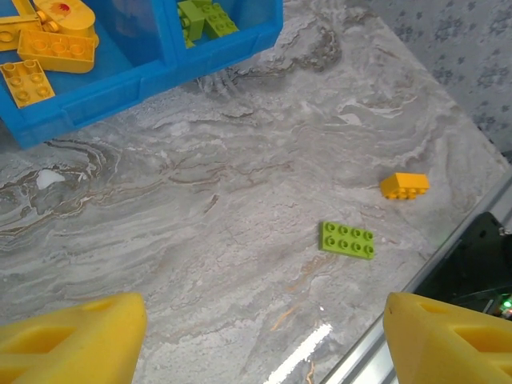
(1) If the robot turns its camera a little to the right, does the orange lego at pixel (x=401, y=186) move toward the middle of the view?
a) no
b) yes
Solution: b) yes
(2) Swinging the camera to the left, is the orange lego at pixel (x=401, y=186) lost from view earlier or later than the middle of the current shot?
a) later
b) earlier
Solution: b) earlier
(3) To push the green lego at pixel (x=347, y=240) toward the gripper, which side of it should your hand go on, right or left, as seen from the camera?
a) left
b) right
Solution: b) right
